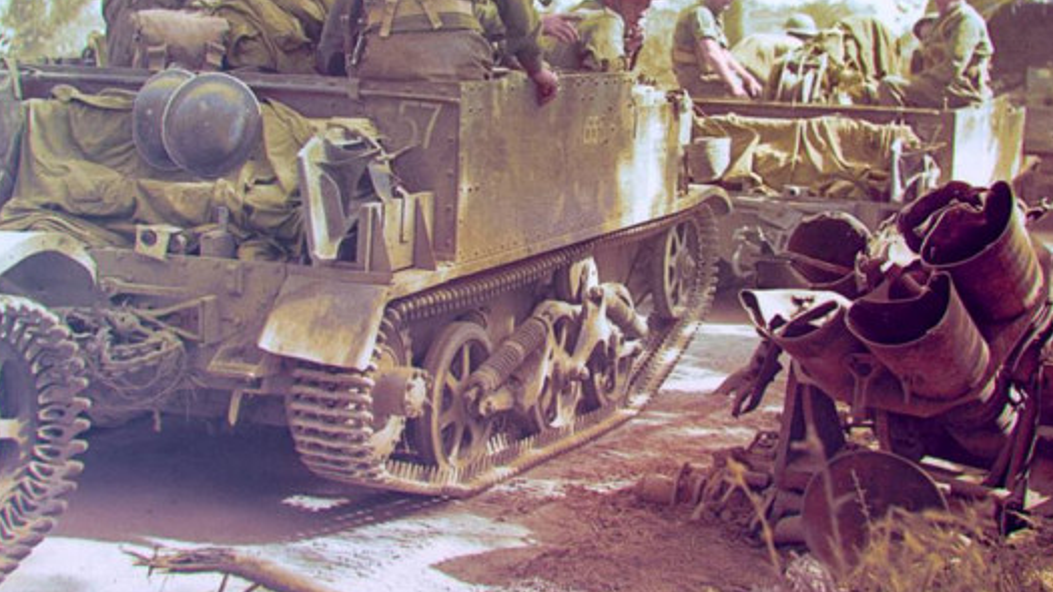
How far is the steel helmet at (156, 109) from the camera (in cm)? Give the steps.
Edge pixels: (171, 68), (156, 170)
Real size ≈ 38.7 cm
Size in pixels = sqrt((171 - 156)^2 + (170 - 68)^2) = 103 px
Focal length ≈ 1500 px
Depth = focal length * real size / size in pixels = 1500 * 38.7 / 103 = 563.6 cm
